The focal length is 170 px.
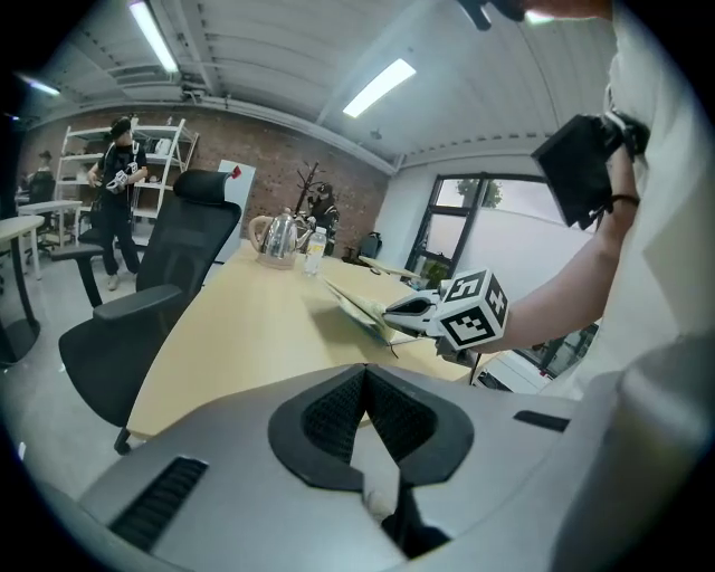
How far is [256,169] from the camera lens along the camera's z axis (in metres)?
2.368

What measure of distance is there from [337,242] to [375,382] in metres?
3.636

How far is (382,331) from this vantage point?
0.338 metres

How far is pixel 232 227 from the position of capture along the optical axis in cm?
57.0

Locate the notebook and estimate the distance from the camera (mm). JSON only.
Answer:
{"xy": [355, 301], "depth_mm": 325}

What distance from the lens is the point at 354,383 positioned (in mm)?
93

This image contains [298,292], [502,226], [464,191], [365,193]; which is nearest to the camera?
[298,292]

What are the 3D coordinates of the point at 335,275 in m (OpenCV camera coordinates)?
(-0.117, -0.042, 0.795)

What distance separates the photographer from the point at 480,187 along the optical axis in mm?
2062

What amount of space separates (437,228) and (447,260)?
2.235 feet

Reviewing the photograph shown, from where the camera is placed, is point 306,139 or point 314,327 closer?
point 314,327

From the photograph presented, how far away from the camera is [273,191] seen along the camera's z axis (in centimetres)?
264.5

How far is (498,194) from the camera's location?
6.220 ft

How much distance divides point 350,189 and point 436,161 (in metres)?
1.764

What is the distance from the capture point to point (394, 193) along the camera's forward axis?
341.0 cm

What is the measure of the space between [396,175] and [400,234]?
1.518 m

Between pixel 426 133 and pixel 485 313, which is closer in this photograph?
pixel 485 313

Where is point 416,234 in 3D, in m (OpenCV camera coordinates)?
(1.069, -0.965, 3.090)
